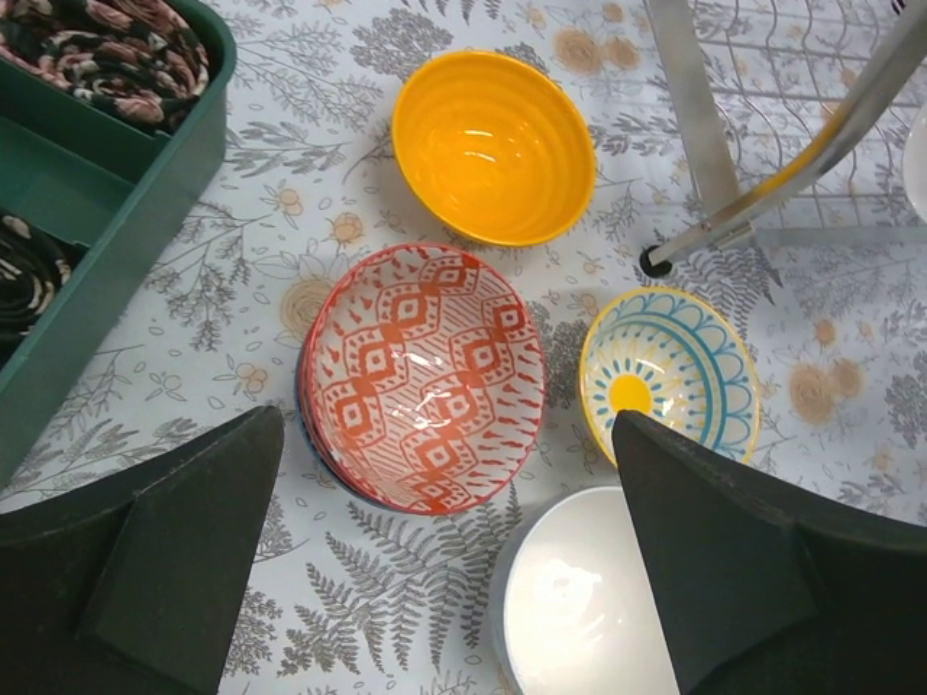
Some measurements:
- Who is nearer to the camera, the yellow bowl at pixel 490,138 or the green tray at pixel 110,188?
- the green tray
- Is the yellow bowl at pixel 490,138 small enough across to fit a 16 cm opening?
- yes
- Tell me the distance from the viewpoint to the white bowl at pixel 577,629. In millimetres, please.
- 330 mm
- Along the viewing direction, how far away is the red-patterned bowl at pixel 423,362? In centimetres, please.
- 29.4 cm
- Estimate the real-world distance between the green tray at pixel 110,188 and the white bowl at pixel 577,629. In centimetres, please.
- 36.0 cm
